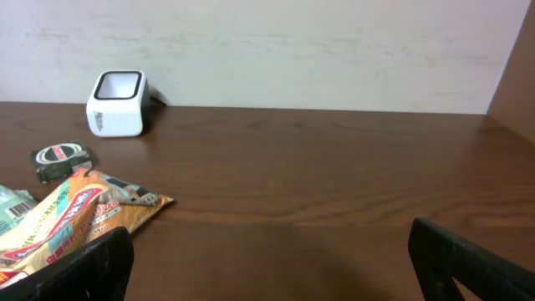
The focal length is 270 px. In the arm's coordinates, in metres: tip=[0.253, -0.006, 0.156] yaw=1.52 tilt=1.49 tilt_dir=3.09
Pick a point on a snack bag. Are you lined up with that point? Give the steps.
Snack bag: pixel (95, 203)
Going straight down, the gripper lands: below the picture
Gap right in the picture: about -0.172 m
Gap up in the picture: about 0.148 m
Picture right, in the arm's axes = (cos(yaw), sin(yaw)) = (cos(1.52), sin(1.52)) = (0.051, 0.999)
Picture up, in the arm's axes = (-sin(yaw), cos(yaw)) = (-0.999, 0.051)
Move = gap right * picture right + gap up * picture up = -0.172 * (0.051, 0.999) + 0.148 * (-0.999, 0.051) = (-0.157, -0.164) m
New position = tip + move = (0.253, -0.006) + (-0.157, -0.164) = (0.096, -0.170) m
Distance to move = sqrt((-0.157)^2 + (-0.164)^2) = 0.227 m
Lined up (within 0.02 m)? 0.227 >= 0.02, so no
